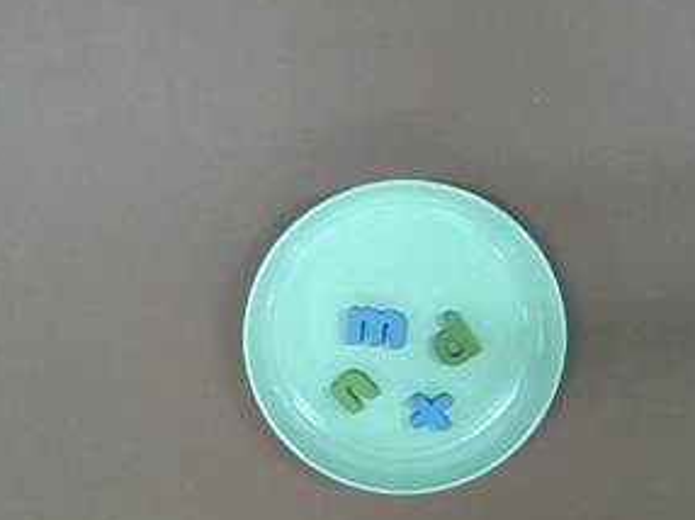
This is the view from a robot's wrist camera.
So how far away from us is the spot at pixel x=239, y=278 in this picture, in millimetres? 606
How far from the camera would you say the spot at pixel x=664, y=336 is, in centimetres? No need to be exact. 61
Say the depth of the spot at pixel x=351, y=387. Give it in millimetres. 605
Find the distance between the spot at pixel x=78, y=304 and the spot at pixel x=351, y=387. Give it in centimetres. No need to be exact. 18
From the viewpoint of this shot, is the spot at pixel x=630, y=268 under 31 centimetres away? no
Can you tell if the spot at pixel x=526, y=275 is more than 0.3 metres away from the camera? yes
